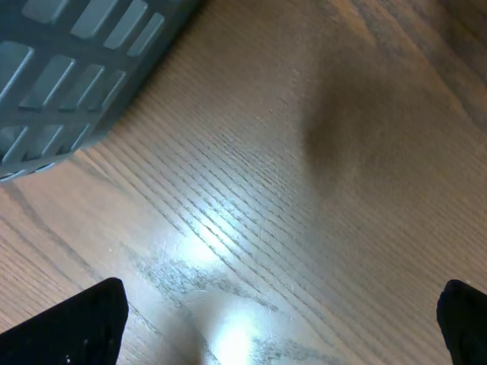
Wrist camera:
How far is the fingertip position from the grey basket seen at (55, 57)? No need to be exact.
=> 13 cm
